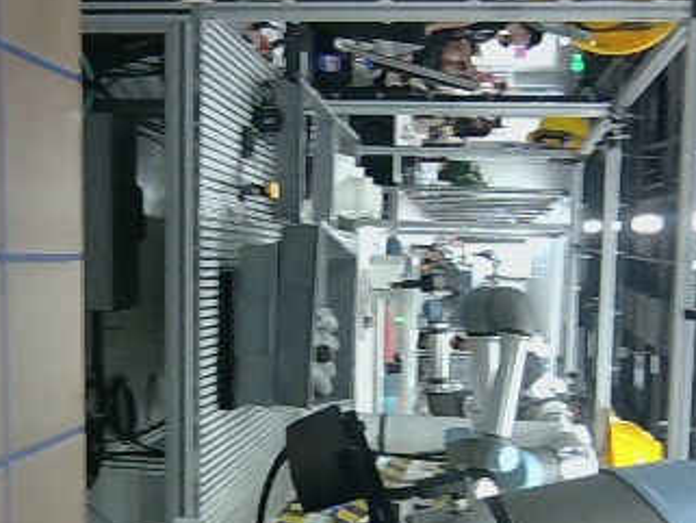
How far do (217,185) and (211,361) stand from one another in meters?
0.37

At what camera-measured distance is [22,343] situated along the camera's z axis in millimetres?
1214

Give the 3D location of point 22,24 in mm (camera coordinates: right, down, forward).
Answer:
(-387, -279, 1217)

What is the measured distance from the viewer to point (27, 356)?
122.8 cm

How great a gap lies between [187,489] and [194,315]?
0.36 meters

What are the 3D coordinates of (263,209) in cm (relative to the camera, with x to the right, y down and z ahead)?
(-21.0, -12.7, 250.4)

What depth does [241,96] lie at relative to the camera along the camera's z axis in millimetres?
2311

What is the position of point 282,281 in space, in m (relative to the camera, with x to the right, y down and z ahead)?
(-0.144, 0.043, 2.219)

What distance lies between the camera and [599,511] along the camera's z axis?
45.4 centimetres

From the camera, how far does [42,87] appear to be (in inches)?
50.10

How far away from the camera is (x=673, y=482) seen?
46.4cm

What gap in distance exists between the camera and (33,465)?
124.1 cm

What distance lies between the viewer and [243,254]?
2.24 m

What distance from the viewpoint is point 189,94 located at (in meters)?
1.99

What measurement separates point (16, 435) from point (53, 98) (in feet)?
1.42
